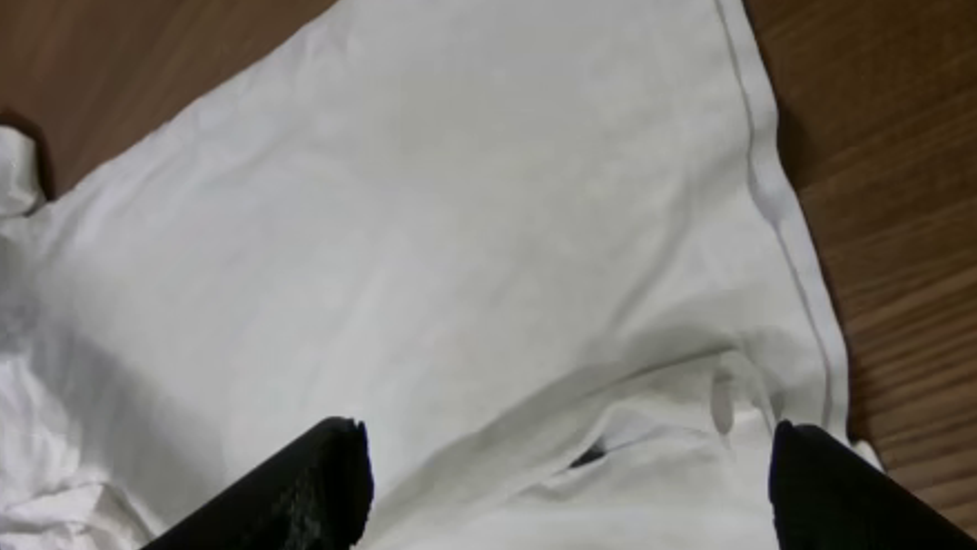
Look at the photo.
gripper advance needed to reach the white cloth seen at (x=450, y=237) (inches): 7.7
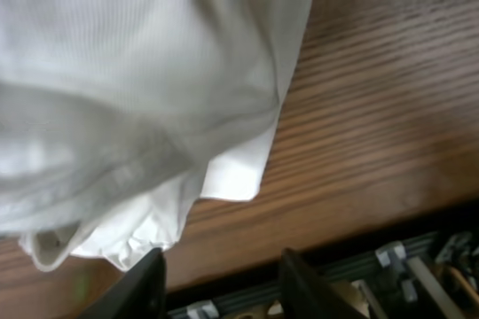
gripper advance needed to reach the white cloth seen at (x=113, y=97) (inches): 2.5
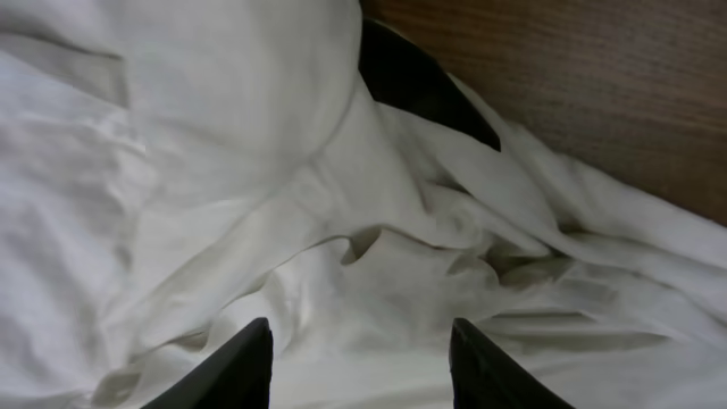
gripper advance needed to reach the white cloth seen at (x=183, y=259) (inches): 1.8
